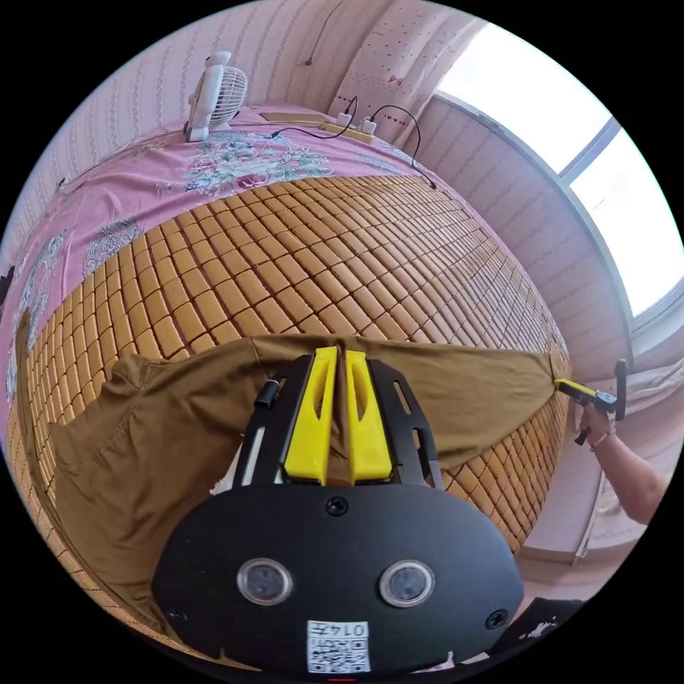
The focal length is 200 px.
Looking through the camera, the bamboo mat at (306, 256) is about 22 cm away.
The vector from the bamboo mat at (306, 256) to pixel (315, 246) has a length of 2 cm.
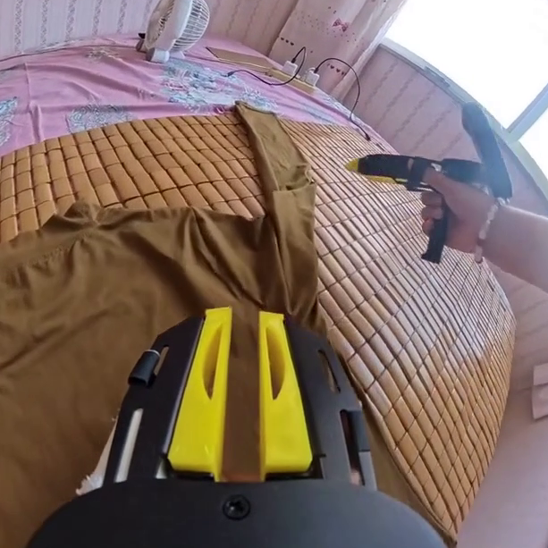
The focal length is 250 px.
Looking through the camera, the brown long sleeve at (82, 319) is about 18 cm away.
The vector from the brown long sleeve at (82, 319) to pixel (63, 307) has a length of 2 cm.
